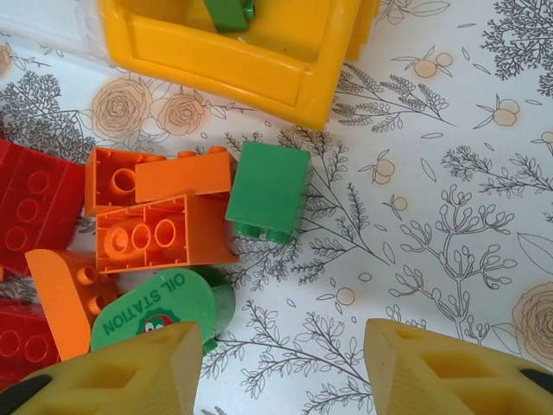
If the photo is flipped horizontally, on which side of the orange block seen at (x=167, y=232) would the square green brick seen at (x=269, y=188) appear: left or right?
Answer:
left
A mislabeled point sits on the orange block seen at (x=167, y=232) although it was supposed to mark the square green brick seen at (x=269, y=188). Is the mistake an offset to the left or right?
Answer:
left
